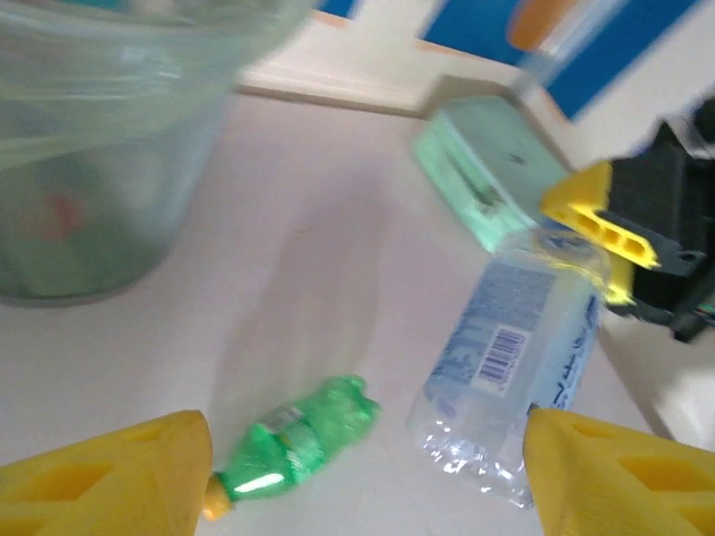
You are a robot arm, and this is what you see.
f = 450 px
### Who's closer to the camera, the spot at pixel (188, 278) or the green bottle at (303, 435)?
The green bottle at (303, 435).

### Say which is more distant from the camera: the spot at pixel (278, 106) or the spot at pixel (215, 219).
The spot at pixel (278, 106).

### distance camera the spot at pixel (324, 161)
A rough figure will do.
Approximately 628 millimetres.

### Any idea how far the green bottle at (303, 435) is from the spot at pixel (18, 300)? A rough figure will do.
Approximately 247 millimetres.

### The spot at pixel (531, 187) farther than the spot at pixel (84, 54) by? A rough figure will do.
Approximately 508 millimetres.

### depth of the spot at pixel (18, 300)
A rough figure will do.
Approximately 344 millimetres.

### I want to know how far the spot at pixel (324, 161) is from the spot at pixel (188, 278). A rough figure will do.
Approximately 275 millimetres.

